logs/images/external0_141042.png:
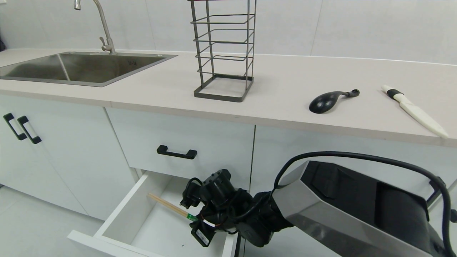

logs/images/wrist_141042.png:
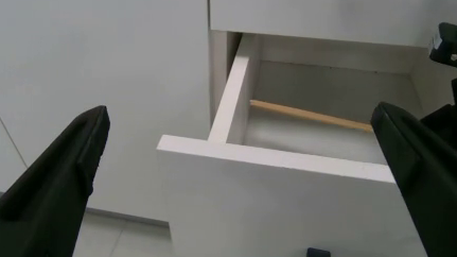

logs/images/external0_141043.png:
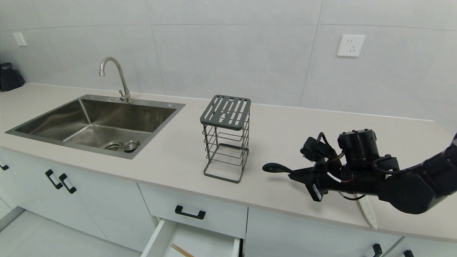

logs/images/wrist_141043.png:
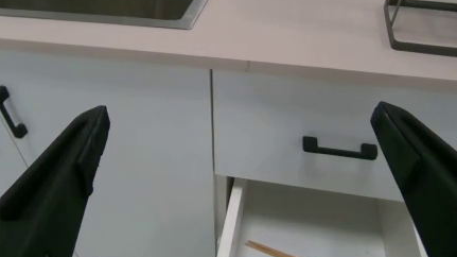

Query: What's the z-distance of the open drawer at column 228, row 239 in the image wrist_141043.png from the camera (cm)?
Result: The image puts the open drawer at column 228, row 239 in the image wrist_141043.png at a depth of 55.1 centimeters.
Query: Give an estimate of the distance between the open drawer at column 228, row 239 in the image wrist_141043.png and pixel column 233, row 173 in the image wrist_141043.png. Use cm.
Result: As the crow flies, the open drawer at column 228, row 239 in the image wrist_141043.png to pixel column 233, row 173 in the image wrist_141043.png is 10.7 centimeters.
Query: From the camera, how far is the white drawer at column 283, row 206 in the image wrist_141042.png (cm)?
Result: The distance from the camera to the white drawer at column 283, row 206 in the image wrist_141042.png comes out to 29.3 centimeters.
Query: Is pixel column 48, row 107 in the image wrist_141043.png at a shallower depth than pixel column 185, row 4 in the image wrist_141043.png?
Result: yes
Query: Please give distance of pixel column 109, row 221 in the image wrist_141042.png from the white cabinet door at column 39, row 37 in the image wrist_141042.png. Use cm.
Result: The white cabinet door at column 39, row 37 in the image wrist_141042.png lies at a distance from pixel column 109, row 221 in the image wrist_141042.png of about 45.5 centimeters.
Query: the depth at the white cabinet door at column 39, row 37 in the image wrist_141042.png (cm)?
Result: The distance from the camera to the white cabinet door at column 39, row 37 in the image wrist_141042.png comes out to 47.1 centimeters.
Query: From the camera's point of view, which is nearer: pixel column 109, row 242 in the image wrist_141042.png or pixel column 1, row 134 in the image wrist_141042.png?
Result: Between pixel column 1, row 134 in the image wrist_141042.png and pixel column 109, row 242 in the image wrist_141042.png, the nearer to the camera turns out to be pixel column 1, row 134 in the image wrist_141042.png.
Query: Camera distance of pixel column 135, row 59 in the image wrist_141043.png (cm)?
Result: Pixel column 135, row 59 in the image wrist_141043.png sits 45.3 centimeters from the camera.
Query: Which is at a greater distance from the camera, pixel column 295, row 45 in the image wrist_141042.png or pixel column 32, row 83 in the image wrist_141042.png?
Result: Of the pair pixel column 295, row 45 in the image wrist_141042.png and pixel column 32, row 83 in the image wrist_141042.png, the one farther out is pixel column 295, row 45 in the image wrist_141042.png.
